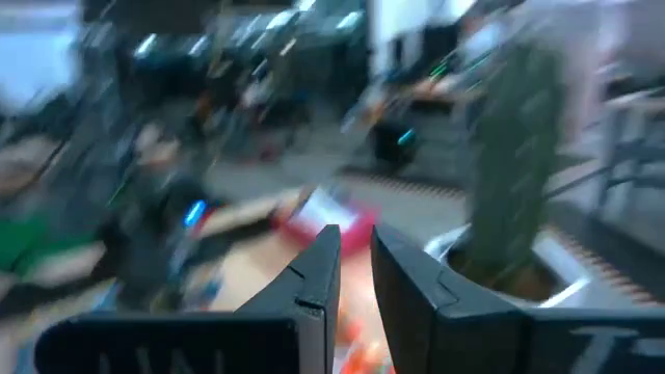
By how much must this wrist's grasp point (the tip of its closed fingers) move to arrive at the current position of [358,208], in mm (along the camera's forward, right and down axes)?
(546, 46, 24)

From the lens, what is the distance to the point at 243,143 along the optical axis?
4.402 metres

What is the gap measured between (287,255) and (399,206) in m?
2.240

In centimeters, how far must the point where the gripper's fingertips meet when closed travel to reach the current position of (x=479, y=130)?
20.8

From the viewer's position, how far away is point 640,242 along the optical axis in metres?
2.006

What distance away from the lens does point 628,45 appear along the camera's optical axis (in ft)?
7.773

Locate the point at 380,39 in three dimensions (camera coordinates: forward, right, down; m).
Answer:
(3.832, 0.576, -1.645)

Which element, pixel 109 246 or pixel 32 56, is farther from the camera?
pixel 32 56

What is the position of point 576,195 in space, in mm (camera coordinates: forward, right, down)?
(2662, 1944, 79)

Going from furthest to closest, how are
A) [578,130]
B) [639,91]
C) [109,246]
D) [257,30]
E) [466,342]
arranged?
[257,30] → [578,130] → [639,91] → [109,246] → [466,342]

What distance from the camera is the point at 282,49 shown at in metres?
4.198

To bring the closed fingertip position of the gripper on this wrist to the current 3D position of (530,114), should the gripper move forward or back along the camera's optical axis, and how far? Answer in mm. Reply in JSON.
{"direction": "forward", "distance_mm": 131}

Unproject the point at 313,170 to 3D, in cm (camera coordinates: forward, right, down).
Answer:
(379.9, -18.3, -16.7)

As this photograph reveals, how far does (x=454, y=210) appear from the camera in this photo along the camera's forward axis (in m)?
2.638

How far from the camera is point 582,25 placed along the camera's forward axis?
2.557 metres

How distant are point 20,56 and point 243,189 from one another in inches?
75.72

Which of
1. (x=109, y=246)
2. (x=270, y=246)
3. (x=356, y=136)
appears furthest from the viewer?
(x=356, y=136)

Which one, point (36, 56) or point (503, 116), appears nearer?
point (503, 116)

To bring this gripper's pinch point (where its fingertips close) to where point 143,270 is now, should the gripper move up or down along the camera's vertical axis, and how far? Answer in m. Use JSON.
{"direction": "down", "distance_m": 0.073}

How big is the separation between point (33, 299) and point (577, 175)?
11.870 feet

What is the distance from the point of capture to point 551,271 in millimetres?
321

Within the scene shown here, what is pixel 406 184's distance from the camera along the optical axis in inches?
127.47

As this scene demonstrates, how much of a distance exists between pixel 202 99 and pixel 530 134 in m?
4.247

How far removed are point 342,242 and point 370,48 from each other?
3860 millimetres

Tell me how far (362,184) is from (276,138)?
68.99 inches

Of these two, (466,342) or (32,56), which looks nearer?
(466,342)

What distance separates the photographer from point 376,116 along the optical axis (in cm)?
368.3
